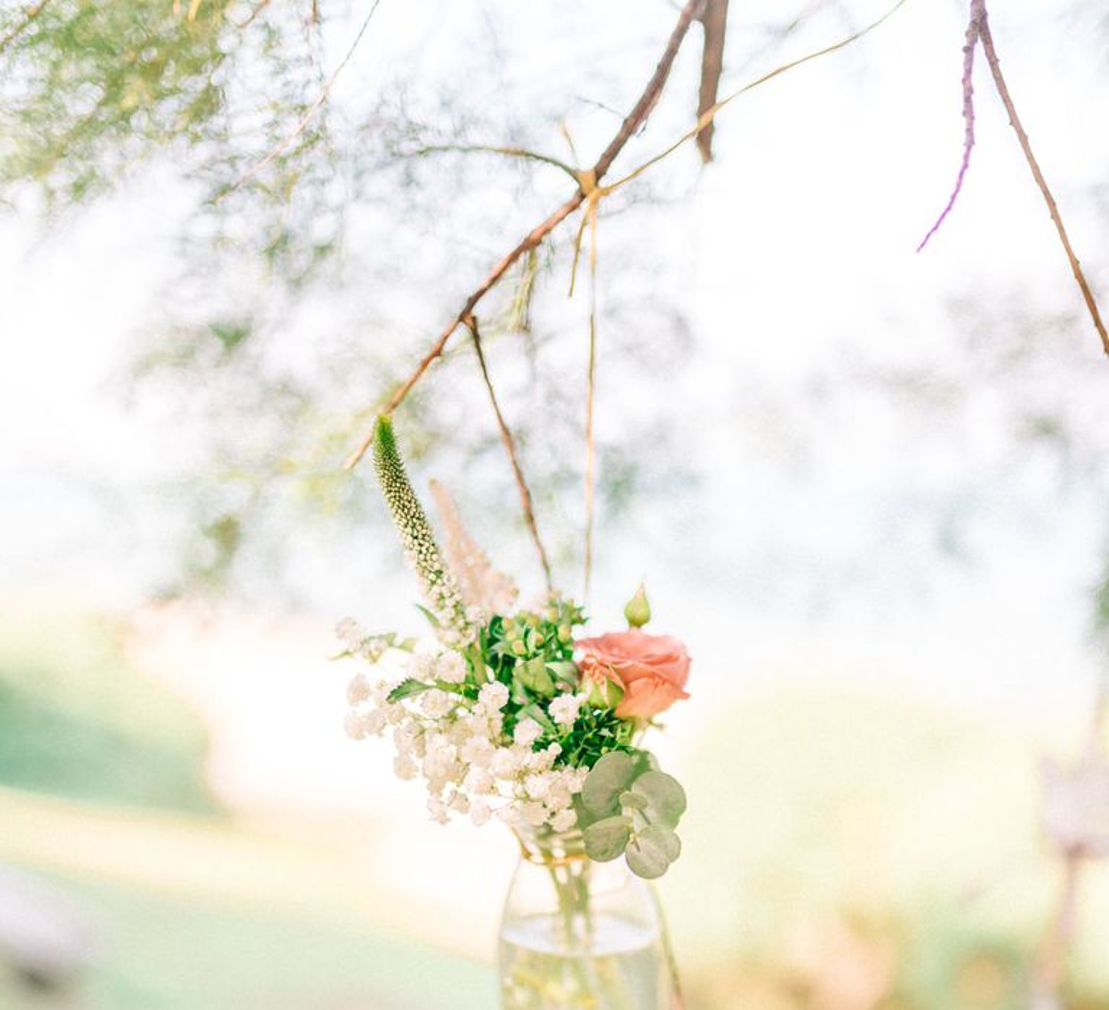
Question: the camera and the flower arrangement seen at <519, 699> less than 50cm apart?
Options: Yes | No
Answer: No

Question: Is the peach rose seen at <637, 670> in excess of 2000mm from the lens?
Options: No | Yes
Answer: No

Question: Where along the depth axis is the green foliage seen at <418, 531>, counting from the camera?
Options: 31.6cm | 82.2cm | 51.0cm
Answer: 82.2cm

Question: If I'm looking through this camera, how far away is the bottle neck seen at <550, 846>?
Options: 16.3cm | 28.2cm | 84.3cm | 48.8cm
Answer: 84.3cm

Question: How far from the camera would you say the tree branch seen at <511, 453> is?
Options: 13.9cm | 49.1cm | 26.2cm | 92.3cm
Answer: 92.3cm

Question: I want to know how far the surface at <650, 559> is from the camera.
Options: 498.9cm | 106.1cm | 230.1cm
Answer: 106.1cm

